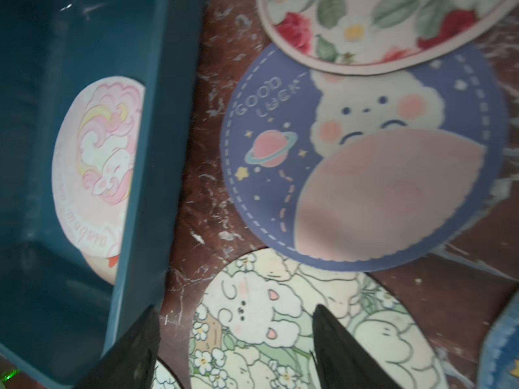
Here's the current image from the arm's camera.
Input: Suppose the rose-printed coaster near (344, 37) gets nudged to the left in the picture; would it end up more centred?
(1) no (2) yes
Output: 2
Input: Suppose the pink coaster near (97, 135) gets bumped leftward in the photo. Does that move it toward the centre?
(1) yes (2) no
Output: 2
